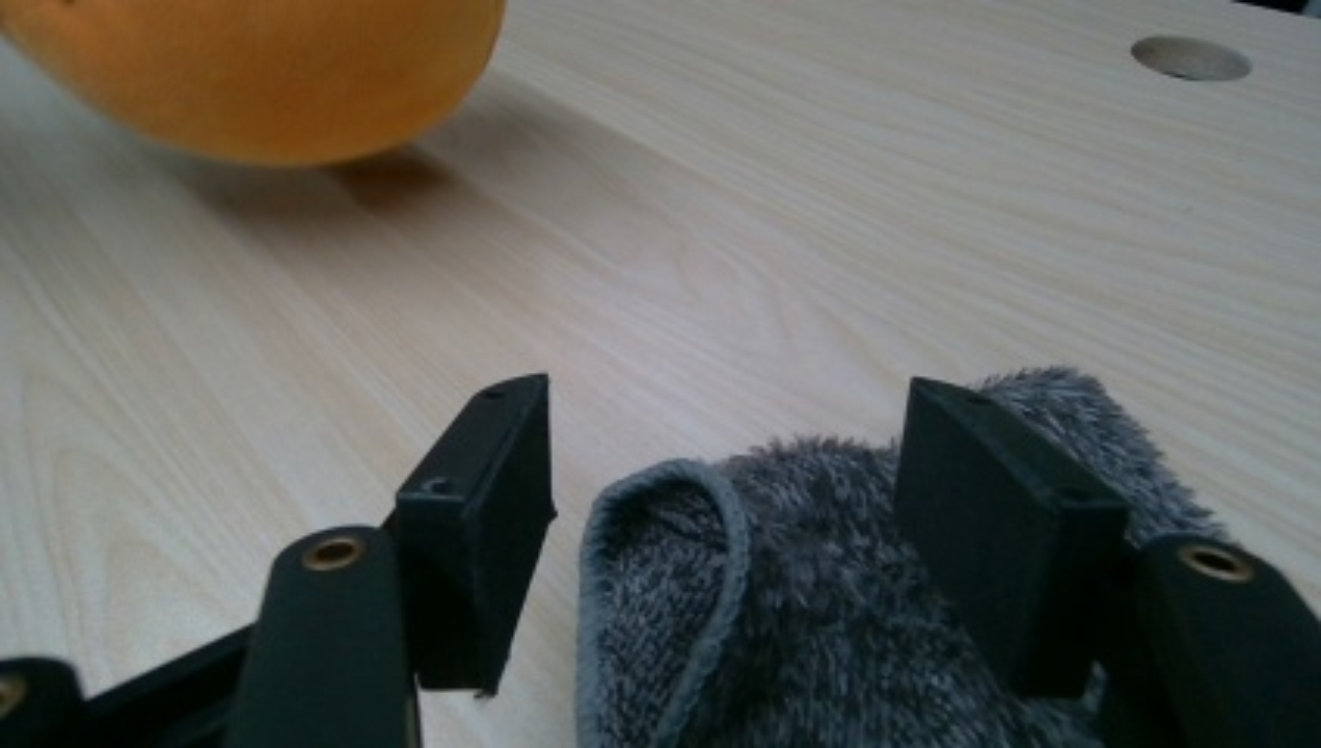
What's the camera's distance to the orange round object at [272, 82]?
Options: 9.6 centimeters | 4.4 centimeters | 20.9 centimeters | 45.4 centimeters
20.9 centimeters
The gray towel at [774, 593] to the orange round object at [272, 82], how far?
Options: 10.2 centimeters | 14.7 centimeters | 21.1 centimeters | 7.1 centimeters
21.1 centimeters
